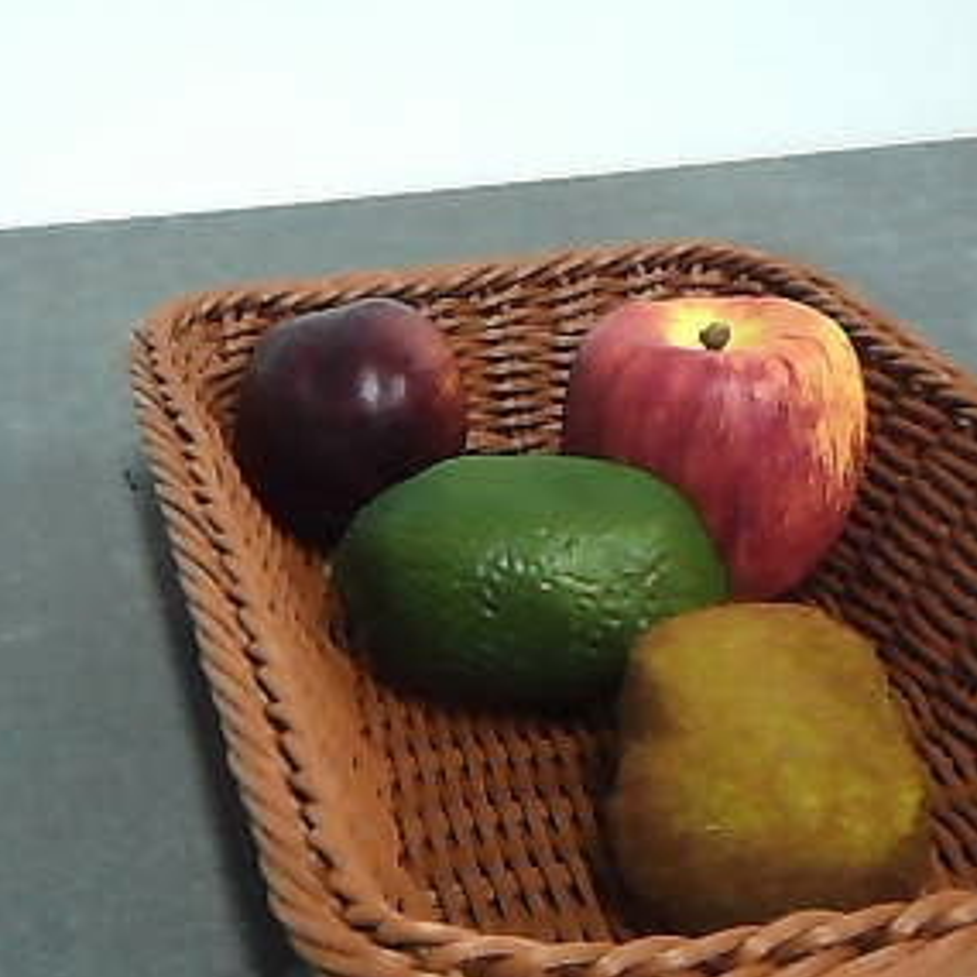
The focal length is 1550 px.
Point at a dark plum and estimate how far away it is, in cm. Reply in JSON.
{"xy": [347, 409], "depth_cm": 38.3}
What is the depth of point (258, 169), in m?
0.708
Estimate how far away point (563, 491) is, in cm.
32.7
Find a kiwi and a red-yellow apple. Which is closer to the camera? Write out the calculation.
Kiwi: pixel (769, 762), depth: about 26.0 cm
Red-yellow apple: pixel (725, 430), depth: about 34.6 cm
Depths: 26.0 < 34.6
Closer to the camera: kiwi
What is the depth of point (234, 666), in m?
0.277
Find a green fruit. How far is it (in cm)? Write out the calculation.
Pixel: (529, 574)
Endpoints: (330, 582), (728, 582)
Span in the image = 728 - 330 = 398 px
Physical span: about 8.5 cm
Distance = focal length * physical span / span in the image = 1550 * 8.5 / 398 = 33.1 cm
